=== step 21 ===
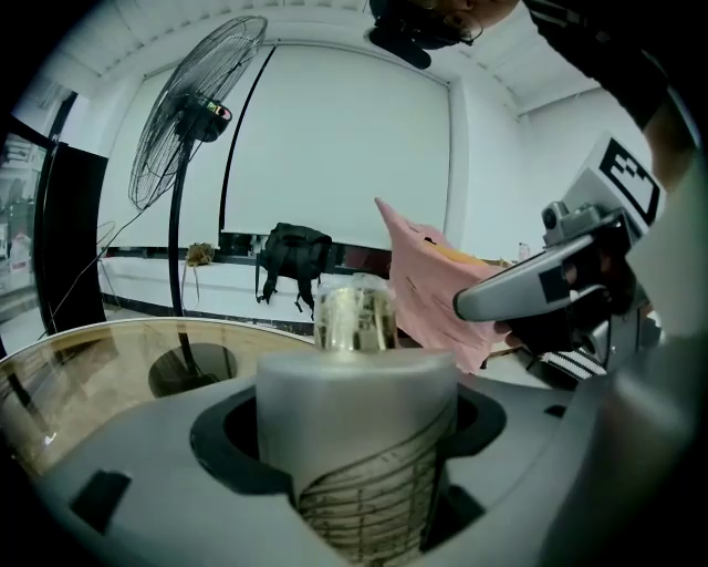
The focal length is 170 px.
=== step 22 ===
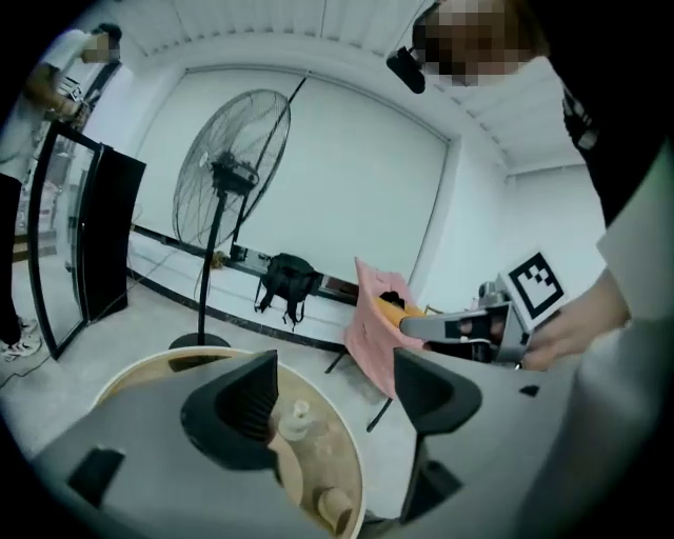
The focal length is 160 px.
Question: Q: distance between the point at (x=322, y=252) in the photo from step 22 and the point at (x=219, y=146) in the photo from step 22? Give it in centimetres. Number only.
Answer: 106.0

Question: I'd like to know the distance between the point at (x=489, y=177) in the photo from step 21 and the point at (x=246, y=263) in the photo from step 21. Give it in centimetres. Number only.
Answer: 209.0

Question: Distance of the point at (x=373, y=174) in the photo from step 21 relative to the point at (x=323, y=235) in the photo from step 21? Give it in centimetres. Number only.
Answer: 61.4

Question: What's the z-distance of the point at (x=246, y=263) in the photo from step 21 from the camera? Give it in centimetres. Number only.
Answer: 114.9

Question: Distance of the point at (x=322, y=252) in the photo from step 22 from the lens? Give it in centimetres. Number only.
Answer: 139.9

